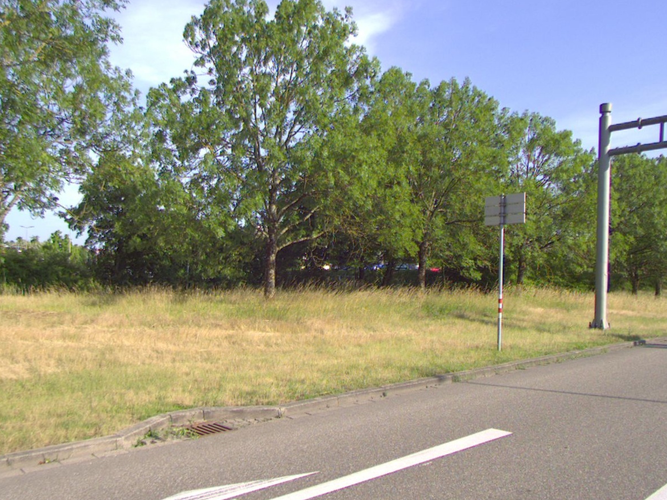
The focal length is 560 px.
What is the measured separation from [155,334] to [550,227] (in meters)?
30.0

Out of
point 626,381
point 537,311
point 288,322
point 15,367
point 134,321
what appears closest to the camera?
point 15,367

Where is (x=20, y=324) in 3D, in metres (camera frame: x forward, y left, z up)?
(10.73, 6.30, -1.43)

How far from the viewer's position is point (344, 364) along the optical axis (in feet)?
31.6

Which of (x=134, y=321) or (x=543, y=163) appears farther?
(x=543, y=163)

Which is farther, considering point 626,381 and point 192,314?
point 192,314

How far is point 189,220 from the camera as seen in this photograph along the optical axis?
60.7ft

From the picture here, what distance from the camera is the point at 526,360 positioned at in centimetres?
1117

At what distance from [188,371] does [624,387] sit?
6517 millimetres

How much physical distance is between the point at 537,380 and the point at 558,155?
2451cm

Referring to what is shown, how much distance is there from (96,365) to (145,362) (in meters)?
0.78

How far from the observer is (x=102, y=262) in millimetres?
28325

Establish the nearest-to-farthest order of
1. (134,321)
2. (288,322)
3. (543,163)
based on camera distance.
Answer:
(134,321) → (288,322) → (543,163)

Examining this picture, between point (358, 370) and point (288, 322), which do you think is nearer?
point (358, 370)

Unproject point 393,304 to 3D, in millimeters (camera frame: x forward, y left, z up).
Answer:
(18282, -1876, -1671)

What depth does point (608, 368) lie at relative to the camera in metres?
10.9

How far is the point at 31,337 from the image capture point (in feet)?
34.1

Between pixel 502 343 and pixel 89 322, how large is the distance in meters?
9.61

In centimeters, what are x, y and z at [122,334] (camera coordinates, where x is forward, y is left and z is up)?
(1105, 430, -165)

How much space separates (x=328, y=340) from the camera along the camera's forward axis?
507 inches

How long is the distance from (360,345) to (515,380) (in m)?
3.87

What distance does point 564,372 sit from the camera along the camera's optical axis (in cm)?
1027

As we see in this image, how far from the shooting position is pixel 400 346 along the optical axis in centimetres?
1249
